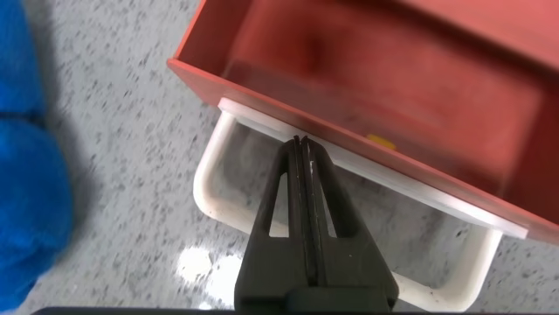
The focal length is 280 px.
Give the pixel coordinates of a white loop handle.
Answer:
[218, 189]

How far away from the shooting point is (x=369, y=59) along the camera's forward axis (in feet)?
0.553

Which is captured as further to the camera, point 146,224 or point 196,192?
point 146,224

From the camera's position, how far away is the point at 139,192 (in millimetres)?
175

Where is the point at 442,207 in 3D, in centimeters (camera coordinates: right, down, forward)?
(7.9, 2.3, 13.5)

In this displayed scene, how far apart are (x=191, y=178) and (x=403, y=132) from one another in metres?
0.131

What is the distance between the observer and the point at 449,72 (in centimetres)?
16.8

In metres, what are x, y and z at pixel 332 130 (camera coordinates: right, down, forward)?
(0.021, -0.011, 0.109)

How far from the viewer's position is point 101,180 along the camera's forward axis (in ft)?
0.573

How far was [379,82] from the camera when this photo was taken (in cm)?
16.7

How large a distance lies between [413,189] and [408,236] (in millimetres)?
64

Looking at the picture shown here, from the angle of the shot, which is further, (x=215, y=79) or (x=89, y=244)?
(x=89, y=244)

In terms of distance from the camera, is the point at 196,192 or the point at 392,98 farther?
the point at 392,98

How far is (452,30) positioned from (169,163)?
0.189 meters

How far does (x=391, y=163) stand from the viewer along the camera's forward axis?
0.116 metres

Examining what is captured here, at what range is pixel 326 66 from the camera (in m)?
0.168

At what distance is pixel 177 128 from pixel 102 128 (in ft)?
0.154

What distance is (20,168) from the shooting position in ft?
0.440
